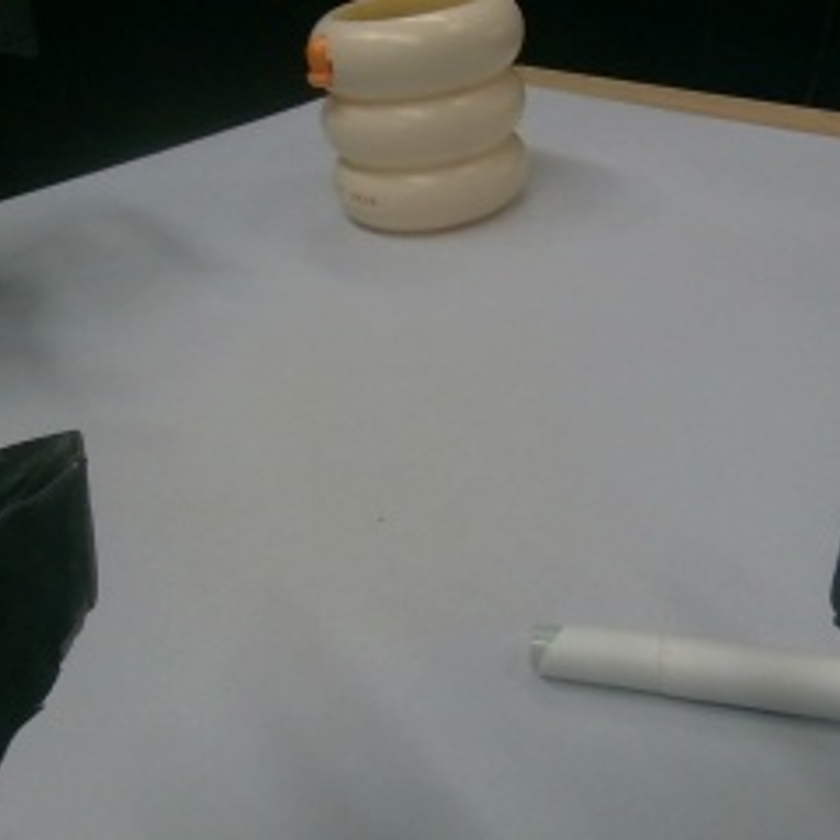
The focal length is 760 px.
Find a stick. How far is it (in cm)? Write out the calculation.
Location: (729, 673)
Edge pixels: (734, 704), (742, 649)
Size in the image = √((742 − 734)² + (704 − 649)²) = 56 px
Real size ≈ 1.2 cm
Distance = focal length × real size / size in the image = 760 × 1.2 / 56 = 16.3 cm
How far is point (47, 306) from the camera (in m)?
0.382
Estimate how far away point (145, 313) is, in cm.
35.8
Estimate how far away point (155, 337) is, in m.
0.338
